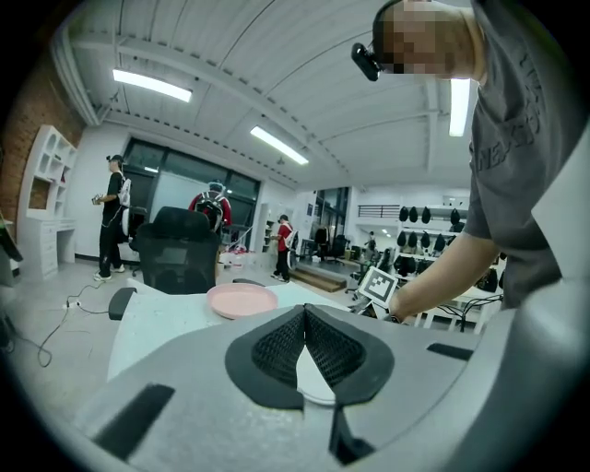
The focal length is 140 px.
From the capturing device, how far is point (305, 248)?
17.415 feet

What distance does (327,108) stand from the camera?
5.164 feet

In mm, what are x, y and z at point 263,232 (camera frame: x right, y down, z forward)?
(-965, -67, 3579)

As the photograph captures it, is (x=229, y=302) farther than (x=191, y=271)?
No

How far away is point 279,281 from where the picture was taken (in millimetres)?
3013

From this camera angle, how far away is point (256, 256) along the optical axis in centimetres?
351.3

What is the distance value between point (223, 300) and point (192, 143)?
365.4 cm

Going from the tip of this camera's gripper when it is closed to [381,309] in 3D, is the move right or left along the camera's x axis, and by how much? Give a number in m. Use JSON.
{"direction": "right", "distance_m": 0.153}

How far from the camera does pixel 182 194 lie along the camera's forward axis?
261.9 cm

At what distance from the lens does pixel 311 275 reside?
11.548ft

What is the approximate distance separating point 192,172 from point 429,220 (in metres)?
4.943

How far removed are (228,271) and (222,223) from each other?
1.759 meters

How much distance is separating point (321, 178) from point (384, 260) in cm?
291.8

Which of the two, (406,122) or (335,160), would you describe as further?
(335,160)

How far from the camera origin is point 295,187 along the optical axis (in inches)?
183.30

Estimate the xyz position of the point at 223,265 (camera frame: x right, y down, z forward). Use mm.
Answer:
(-1778, 713, 2971)

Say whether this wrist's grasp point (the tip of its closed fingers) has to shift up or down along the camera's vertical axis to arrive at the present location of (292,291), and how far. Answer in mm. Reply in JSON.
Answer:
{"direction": "down", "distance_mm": 216}

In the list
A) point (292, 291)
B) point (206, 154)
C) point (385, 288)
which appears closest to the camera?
point (385, 288)

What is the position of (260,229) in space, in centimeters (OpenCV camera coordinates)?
(-107.1, -16.9, 368.2)

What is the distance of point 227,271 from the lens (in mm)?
2971

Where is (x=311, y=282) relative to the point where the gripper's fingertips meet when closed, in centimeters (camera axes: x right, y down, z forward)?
(24.3, 103.3, 299.8)

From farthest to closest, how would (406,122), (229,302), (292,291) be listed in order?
(406,122)
(292,291)
(229,302)

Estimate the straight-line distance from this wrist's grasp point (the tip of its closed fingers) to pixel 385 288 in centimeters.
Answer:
22.6

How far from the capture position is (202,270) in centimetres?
75.4

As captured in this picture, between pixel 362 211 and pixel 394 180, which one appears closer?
pixel 394 180

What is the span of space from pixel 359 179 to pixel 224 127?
10.672 ft

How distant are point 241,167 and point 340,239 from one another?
403.1 cm
